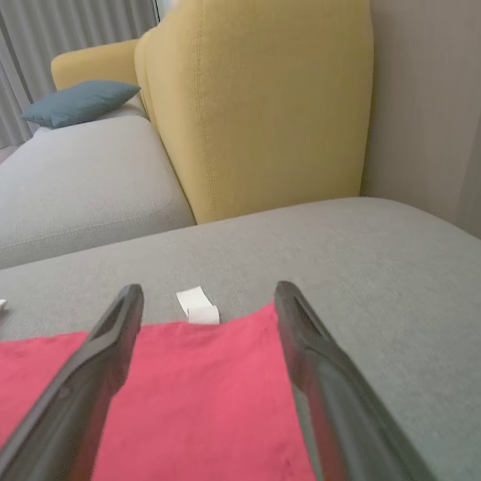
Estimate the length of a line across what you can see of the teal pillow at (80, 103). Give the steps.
True size ≈ 55.5 cm
Edge pixels: (28, 121), (134, 85)
Size in pixels = √((134 − 28)² + (121 − 85)²) = 112 px
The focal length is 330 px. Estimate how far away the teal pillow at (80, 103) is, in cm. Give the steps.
Distance from the camera = focal length × true size / size in pixels = 330 × 55.5 / 112 = 163.5 cm
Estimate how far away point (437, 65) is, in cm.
42.0
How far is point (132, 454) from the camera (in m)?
0.194
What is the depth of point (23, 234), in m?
0.594
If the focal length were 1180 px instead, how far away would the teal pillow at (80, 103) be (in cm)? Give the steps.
Distance from the camera = focal length × true size / size in pixels = 1180 × 55.5 / 112 = 584.7 cm
